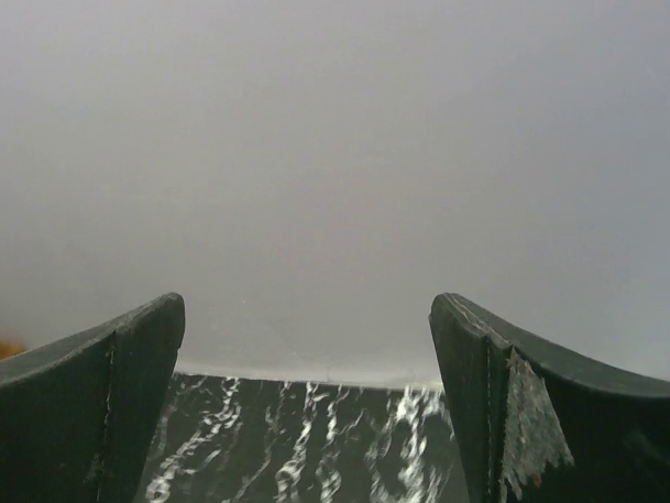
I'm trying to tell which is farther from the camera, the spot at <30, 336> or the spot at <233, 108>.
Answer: The spot at <30, 336>
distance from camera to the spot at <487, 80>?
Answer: ~38.5 cm
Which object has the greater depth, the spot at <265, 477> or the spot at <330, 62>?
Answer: The spot at <265, 477>
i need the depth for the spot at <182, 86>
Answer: ~44.9 cm
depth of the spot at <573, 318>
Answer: ~50.0 cm
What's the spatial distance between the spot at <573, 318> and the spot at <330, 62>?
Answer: ~39.2 cm
